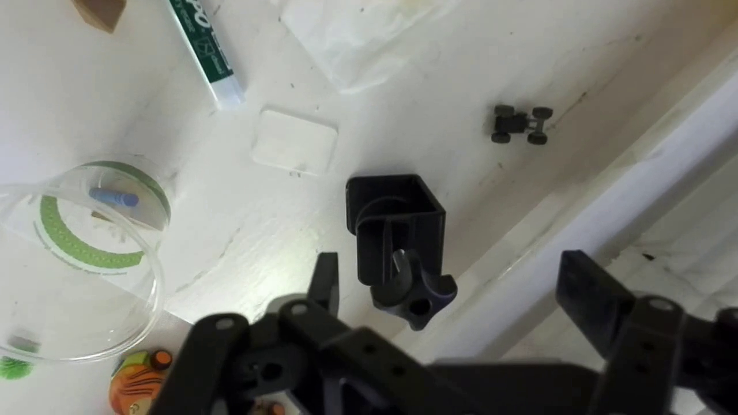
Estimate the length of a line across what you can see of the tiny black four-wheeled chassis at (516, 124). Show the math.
Physical size ≈ 3.4 cm
Endpoints: (493, 123), (543, 126)
Size in the image = √((543 − 493)² + (126 − 123)²) = 50 px
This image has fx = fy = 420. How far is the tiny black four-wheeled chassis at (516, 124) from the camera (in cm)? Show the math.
Distance = focal length × physical size / size in the image = 420 × 3.4 / 50 = 28.6 cm
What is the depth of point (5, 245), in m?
0.245
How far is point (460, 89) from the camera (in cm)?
28.5
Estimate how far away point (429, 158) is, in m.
0.304
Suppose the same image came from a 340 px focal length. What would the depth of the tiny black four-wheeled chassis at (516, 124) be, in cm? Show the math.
Distance = focal length × physical size / size in the image = 340 × 3.4 / 50 = 23.1 cm
